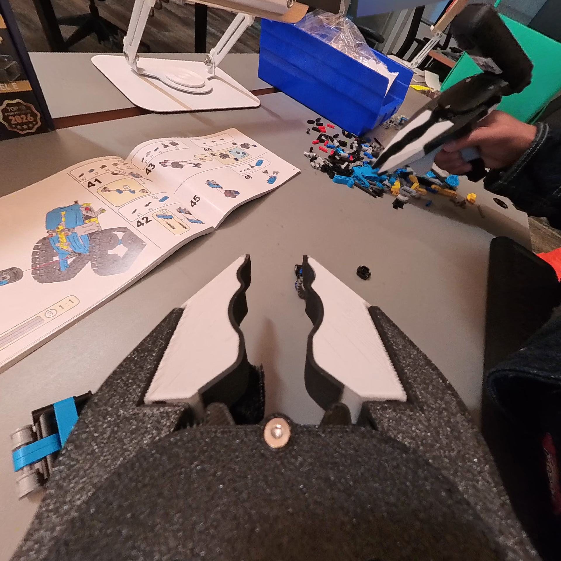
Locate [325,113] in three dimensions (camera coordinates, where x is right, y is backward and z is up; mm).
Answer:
(93, -489, 347)

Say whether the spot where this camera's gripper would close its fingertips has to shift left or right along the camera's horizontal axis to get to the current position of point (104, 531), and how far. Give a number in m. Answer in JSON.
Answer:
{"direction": "left", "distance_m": 0.029}

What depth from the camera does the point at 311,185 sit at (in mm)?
336

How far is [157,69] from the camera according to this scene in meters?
0.380

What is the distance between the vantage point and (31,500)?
11.1 cm

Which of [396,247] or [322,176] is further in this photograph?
[322,176]

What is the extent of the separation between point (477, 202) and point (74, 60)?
724 millimetres

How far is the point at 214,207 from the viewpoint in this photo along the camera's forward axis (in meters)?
0.238

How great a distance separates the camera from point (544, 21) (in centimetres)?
377.5

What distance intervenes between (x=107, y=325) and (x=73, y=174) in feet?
0.494

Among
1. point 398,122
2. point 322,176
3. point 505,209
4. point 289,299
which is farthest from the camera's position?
point 398,122

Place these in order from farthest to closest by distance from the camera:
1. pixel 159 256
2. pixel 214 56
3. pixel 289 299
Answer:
pixel 214 56 > pixel 289 299 > pixel 159 256

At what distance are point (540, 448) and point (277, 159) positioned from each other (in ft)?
1.334

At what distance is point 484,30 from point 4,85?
0.465 meters

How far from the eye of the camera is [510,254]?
1.143 feet

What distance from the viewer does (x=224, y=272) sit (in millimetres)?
115

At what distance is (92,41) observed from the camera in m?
1.704

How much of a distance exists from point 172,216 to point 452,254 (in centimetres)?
36.5

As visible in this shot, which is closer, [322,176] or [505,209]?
[322,176]

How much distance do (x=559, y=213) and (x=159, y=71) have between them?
649 mm

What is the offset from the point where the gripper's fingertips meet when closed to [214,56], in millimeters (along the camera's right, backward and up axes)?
(-118, -265, 384)

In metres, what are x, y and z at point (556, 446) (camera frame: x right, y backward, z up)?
(0.209, -0.178, -0.126)

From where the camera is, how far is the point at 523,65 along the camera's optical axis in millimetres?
276

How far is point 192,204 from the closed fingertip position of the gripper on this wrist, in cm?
14.1

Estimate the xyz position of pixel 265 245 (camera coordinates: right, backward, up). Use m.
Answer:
(-0.015, -0.246, 0.037)

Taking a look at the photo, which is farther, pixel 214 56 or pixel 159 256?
pixel 214 56

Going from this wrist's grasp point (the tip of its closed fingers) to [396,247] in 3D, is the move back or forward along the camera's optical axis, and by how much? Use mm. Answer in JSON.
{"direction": "forward", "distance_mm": 156}
